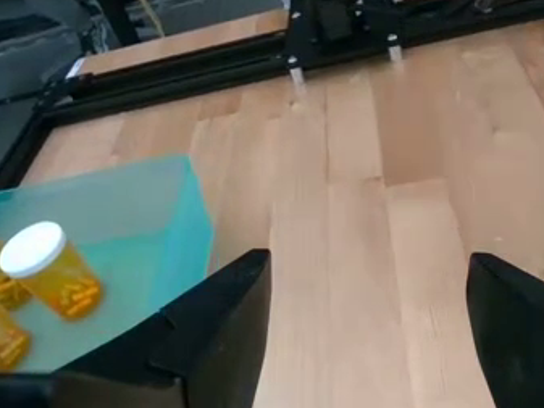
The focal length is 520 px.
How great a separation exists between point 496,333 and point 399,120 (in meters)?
0.398

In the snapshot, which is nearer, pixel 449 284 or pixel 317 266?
pixel 449 284

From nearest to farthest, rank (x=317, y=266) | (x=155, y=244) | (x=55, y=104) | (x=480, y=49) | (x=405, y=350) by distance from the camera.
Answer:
(x=405, y=350) < (x=317, y=266) < (x=155, y=244) < (x=480, y=49) < (x=55, y=104)

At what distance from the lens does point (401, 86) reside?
1.641ft

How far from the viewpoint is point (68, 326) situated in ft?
1.354

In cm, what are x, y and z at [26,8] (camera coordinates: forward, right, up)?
(223.6, -100.8, 81.0)

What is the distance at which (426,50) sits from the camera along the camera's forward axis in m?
0.530

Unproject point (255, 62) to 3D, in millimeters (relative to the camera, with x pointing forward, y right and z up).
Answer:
(589, -17, 160)

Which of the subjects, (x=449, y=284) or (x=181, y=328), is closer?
(x=181, y=328)

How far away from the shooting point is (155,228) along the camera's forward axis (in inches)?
17.96

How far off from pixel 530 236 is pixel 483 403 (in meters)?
0.121

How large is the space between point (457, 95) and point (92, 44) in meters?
2.643

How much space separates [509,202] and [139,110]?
431 mm

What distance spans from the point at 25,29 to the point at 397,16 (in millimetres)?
3682

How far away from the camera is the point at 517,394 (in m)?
0.080

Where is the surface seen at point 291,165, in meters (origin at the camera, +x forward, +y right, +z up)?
(0.466, 0.018, 0.035)

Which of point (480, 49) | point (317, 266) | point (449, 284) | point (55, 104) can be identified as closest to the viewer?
point (449, 284)

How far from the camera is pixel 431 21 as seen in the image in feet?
1.730

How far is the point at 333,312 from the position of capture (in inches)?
13.59

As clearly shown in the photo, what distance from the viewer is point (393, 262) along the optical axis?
357 mm

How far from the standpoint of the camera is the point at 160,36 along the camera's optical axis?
2.833 meters

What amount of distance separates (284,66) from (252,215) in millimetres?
211

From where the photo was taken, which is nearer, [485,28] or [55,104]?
[485,28]
